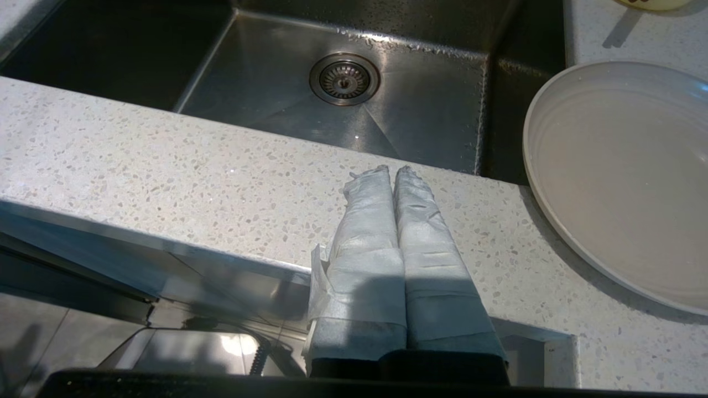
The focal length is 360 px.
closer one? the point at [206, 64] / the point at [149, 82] The point at [149, 82]
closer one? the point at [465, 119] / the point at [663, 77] The point at [663, 77]
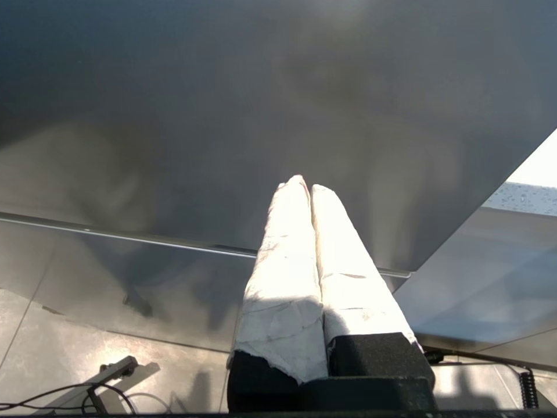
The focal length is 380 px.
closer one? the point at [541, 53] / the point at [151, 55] The point at [541, 53]
